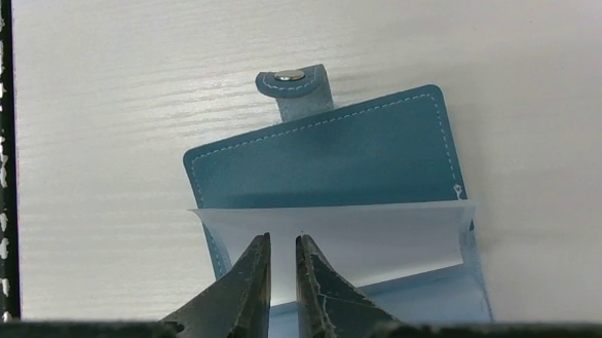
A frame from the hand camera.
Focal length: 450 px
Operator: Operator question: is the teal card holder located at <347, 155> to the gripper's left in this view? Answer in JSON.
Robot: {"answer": false}
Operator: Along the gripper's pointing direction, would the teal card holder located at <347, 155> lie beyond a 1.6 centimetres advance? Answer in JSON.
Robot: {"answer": true}
